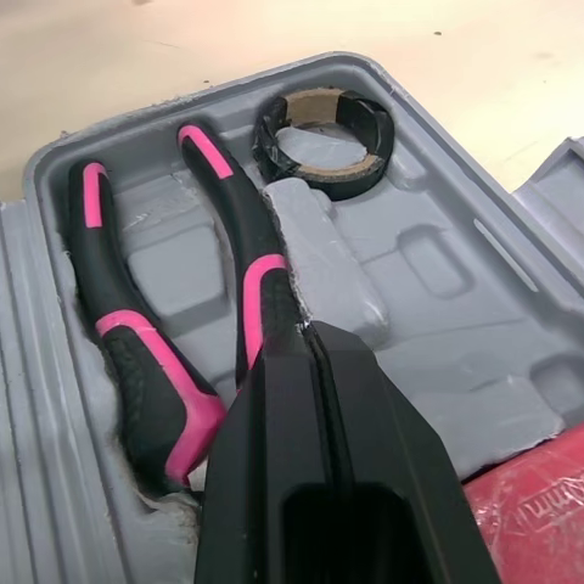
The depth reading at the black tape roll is 15.6 cm.
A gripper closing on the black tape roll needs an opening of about 4.4 cm.
